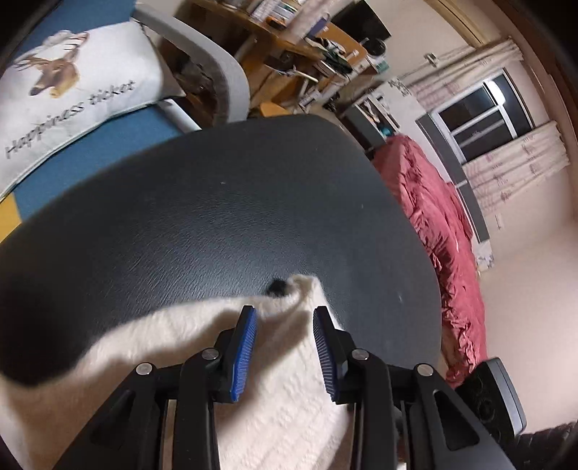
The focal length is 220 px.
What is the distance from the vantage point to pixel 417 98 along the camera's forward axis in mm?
1705

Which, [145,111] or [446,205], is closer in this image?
[145,111]

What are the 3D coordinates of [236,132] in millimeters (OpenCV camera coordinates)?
(-51, -126, 207)

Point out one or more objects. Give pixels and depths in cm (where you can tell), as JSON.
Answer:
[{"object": "dark worktop", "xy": [224, 217], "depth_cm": 16.0}, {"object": "deer-print cushion", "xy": [72, 94]}]

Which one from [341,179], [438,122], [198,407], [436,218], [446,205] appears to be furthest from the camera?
[438,122]

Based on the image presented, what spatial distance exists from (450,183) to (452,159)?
12.15 inches

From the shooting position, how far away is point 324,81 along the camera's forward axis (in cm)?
110.2

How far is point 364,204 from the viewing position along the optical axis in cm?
31.9

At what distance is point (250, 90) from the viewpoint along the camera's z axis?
71.9 cm

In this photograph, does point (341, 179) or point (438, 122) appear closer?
point (341, 179)

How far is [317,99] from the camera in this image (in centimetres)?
121.9

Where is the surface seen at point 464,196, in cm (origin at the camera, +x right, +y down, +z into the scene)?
(225.5, -70.5, 203.6)

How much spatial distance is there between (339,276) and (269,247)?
84 millimetres

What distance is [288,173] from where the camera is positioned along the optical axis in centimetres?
22.9

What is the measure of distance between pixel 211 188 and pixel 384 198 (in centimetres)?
35.3

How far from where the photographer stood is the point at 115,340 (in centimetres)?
7.9

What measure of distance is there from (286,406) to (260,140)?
24.8 centimetres

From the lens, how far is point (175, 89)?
0.351 m
